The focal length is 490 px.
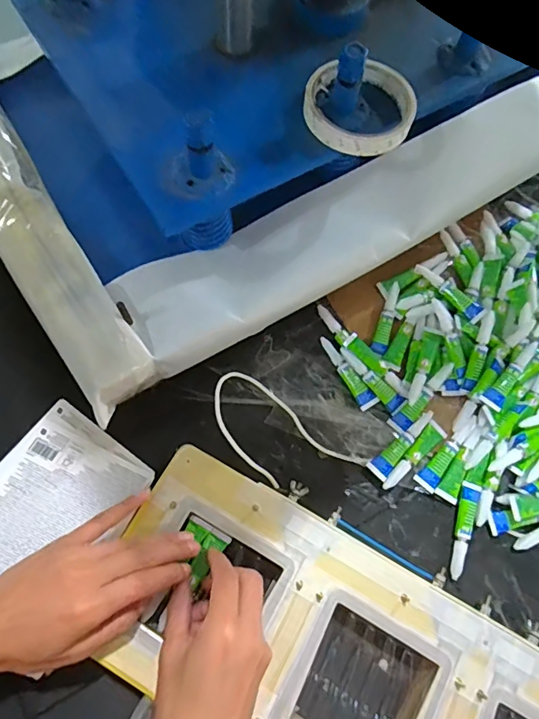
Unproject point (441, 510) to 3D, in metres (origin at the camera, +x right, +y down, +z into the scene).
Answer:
(0.156, 0.136, 0.444)

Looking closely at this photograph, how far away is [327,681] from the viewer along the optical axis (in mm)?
371

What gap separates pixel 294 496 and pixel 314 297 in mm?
178

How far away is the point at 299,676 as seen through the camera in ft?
1.191

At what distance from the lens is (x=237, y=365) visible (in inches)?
18.91

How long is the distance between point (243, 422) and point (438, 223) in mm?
269

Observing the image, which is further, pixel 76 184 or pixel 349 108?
pixel 76 184

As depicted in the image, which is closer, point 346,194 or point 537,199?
point 346,194

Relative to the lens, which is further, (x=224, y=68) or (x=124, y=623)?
(x=224, y=68)

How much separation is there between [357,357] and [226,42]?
0.985 feet

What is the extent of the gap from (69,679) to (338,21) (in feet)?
1.935

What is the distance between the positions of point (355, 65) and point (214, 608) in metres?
0.399

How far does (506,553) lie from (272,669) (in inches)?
8.92

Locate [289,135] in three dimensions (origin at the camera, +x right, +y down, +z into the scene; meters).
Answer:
(0.017, -0.185, 0.404)

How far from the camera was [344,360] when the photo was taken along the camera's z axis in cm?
47.5

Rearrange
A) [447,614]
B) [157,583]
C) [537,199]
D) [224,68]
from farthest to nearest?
[537,199] > [224,68] > [447,614] > [157,583]

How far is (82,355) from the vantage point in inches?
15.44

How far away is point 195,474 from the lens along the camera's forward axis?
40.7 cm

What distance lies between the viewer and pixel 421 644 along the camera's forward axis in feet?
1.230

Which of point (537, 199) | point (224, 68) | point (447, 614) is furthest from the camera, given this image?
point (537, 199)

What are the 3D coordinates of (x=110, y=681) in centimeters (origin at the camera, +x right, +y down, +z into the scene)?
(-12.4, 25.1, 38.2)

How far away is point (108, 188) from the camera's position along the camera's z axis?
455 millimetres

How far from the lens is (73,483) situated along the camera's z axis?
42.2cm
